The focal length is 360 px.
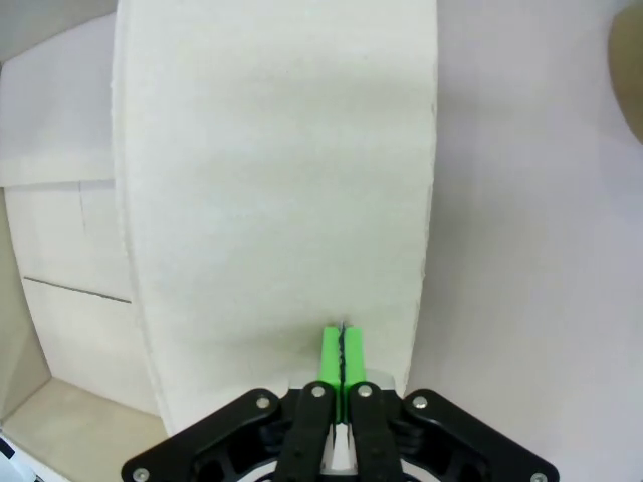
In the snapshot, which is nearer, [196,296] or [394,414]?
[394,414]

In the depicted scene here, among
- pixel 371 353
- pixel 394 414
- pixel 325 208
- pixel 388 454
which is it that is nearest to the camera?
pixel 388 454

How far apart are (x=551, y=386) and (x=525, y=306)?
0.080 meters

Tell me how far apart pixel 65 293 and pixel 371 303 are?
0.282 metres

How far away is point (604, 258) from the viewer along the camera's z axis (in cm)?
18.7

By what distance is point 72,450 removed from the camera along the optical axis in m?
0.230

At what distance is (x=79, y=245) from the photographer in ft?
0.800

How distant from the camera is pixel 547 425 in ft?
0.760

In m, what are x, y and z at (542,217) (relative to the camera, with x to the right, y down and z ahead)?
(0.132, -0.020, 0.188)

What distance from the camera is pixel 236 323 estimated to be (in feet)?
0.418

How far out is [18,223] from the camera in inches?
9.91

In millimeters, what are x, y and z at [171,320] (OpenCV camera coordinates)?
(-57, 26, 124)

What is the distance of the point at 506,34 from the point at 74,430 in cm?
45.9

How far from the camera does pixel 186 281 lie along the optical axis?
121 mm

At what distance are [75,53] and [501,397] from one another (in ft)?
1.350

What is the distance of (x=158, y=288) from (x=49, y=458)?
10.63 inches

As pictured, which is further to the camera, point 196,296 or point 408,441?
point 196,296

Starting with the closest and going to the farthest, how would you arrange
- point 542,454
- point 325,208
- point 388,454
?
point 388,454, point 325,208, point 542,454

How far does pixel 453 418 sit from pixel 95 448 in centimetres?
31.3

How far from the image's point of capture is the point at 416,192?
0.117 m

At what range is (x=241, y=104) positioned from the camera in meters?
0.105

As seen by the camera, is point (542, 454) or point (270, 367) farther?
point (542, 454)

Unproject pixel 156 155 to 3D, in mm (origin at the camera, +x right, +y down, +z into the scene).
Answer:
(-55, -31, 107)
